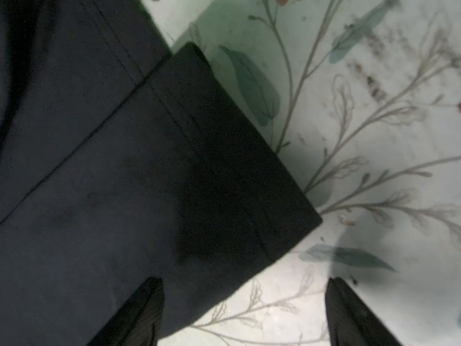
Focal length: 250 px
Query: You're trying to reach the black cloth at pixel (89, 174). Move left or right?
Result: Left, that's it.
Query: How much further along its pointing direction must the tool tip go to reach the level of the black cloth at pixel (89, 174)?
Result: Approximately 4.1 centimetres.
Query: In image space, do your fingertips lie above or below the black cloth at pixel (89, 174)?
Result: In the picture, the fingertips are below the black cloth at pixel (89, 174).
